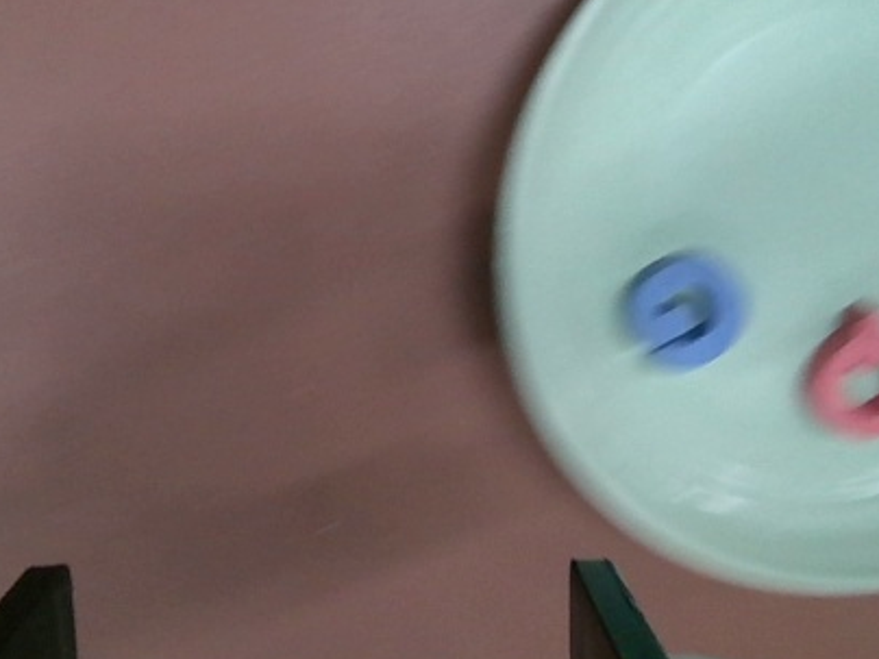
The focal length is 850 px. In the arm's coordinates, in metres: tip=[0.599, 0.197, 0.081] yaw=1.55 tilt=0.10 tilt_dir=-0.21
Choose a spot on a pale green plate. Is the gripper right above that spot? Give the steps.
Pale green plate: at (810, 88)
Going straight down, the gripper lands at: (342, 411)
Error right in the image ≈ 0.127 m
Error up in the image ≈ 0.092 m
Image right, in the arm's axes = (cos(yaw), sin(yaw)) = (cos(1.55), sin(1.55)) = (0.021, 1.000)
Image up, in the arm's axes = (-sin(yaw), cos(yaw)) = (-1.000, 0.021)
Move = error right × image right + error up × image up = 0.127 × (0.021, 1.000) + 0.092 × (-1.000, 0.021) = (-0.089, 0.129) m
Target = tip + move = (0.599, 0.197) + (-0.089, 0.129) = (0.510, 0.326) m
Distance to move = √((-0.089)² + 0.129²) = 0.157 m
Lined up (within 0.02 m)? 0.157 ≥ 0.02, so no
